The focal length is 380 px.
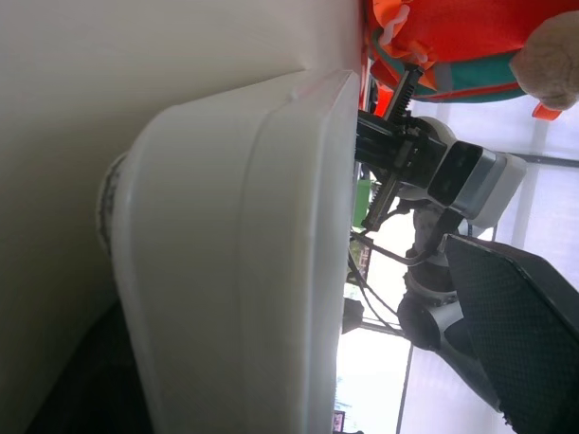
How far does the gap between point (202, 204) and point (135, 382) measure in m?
0.034

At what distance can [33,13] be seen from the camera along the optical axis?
5.5cm

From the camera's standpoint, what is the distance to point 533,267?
70 mm

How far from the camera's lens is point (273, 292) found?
0.050m

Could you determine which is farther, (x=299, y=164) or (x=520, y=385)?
(x=520, y=385)

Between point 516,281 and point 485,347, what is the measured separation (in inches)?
0.89

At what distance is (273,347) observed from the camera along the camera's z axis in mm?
52

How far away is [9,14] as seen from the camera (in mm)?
52

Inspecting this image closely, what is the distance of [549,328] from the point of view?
0.206 ft

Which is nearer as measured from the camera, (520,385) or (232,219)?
(232,219)

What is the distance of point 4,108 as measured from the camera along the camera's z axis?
5.5 centimetres

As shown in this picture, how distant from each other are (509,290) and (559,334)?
0.043ft

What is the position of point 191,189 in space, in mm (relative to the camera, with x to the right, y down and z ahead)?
(-13, -4, 50)

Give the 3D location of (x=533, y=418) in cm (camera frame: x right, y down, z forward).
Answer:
(4.6, 3.8, 6.9)

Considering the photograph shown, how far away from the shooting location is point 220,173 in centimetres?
5.0

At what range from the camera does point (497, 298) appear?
7.8cm

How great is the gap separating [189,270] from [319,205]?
0.070 ft

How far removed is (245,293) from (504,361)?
5.9 centimetres

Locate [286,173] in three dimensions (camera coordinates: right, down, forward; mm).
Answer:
(0, -6, 50)

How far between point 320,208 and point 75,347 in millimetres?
49
